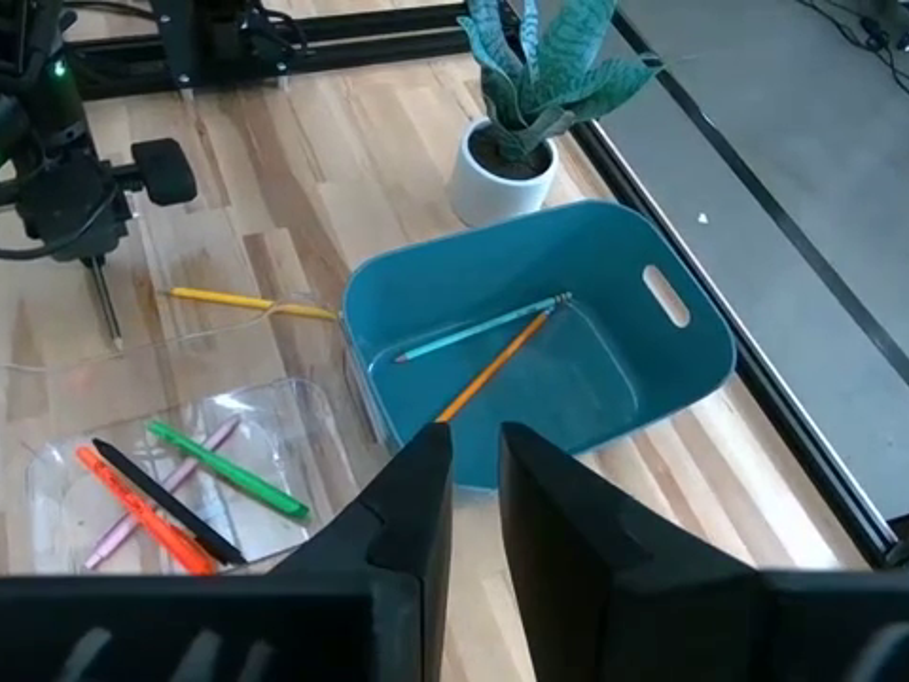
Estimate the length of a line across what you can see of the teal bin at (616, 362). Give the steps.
Actual span: about 20.8 cm
Edge pixels: (492, 227), (581, 451)
Apparent span = sqrt((581 - 492)^2 + (451 - 227)^2) = 241 px
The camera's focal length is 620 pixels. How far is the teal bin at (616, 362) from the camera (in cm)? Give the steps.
Depth = focal length * actual span / apparent span = 620 * 20.8 / 241 = 53.5 cm
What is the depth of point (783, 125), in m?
2.300
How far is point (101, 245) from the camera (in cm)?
44.2
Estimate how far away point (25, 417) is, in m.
0.471
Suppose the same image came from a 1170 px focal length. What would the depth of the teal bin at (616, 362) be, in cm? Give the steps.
Depth = focal length * actual span / apparent span = 1170 * 20.8 / 241 = 101.0 cm
